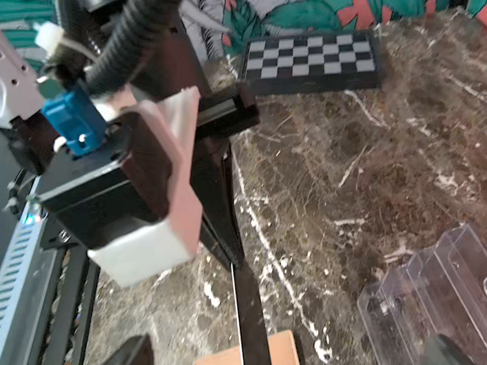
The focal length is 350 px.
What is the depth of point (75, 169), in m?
0.103
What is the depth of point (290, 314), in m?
0.379
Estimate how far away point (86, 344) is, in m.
0.384
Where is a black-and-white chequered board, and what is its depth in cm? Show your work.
Pixel: (313, 63)
Opposite edges: (243, 67), (377, 59)
Span in the image = √((377 − 243)² + (67 − 59)²) = 134 px
Real span ≈ 23.5 cm
Depth = focal length × real span / span in the image = 350 × 23.5 / 134 = 61.4 cm
